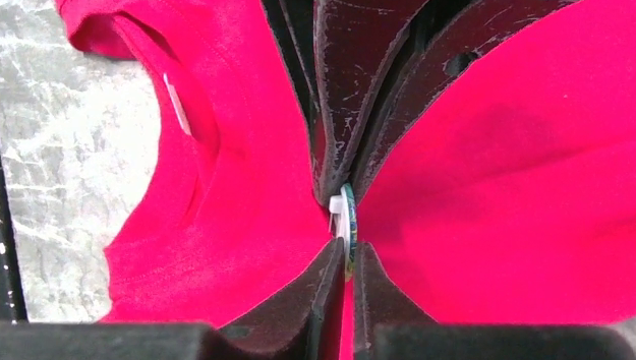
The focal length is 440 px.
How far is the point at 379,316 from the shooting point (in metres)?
0.08

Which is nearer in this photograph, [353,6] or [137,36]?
[353,6]

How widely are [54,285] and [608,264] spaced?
284 millimetres

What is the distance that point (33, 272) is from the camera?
0.25 m

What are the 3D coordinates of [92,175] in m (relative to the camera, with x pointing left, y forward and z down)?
(0.123, 0.256, -0.002)

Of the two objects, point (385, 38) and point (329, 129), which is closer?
point (385, 38)

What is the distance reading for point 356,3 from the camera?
8.0cm

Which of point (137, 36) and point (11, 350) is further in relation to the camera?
point (137, 36)

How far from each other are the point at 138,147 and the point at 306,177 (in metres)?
0.10

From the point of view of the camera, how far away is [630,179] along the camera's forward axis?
0.20m

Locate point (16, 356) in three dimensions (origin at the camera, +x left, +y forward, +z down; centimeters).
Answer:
(2.2, 3.4, 1.3)

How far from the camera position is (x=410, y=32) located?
9.6 centimetres

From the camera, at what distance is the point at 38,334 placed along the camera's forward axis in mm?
36

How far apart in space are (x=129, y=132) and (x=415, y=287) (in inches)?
7.01

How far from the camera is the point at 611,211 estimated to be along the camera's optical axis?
198mm

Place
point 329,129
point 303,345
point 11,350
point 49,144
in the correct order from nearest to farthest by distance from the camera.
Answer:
point 11,350, point 303,345, point 329,129, point 49,144

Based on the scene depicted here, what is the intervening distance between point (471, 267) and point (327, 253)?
0.12 meters

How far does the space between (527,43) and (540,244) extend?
11.0cm

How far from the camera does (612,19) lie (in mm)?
229

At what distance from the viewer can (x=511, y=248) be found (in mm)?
213

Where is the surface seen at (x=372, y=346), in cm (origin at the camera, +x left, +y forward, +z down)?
(-0.4, 3.2, 1.2)

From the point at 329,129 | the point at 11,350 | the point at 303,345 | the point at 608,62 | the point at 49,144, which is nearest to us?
the point at 11,350

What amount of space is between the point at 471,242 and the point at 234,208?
122mm
